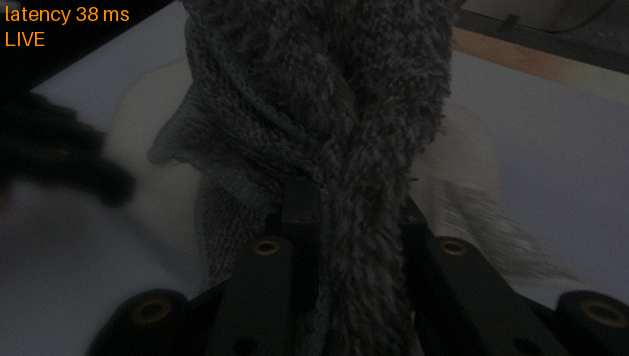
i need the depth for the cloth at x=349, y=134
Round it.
4 inches
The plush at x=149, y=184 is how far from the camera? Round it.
7 inches
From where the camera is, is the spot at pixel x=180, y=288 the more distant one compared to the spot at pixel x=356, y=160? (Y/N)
Y
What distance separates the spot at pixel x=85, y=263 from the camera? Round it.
10 inches
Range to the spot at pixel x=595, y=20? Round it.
48 inches
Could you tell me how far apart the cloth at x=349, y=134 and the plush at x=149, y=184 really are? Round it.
6 inches
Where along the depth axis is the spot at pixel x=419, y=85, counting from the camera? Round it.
3 inches
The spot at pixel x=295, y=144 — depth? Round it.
4 inches
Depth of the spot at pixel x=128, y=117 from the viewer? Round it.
8 inches
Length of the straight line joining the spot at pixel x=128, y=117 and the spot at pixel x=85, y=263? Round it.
6 inches
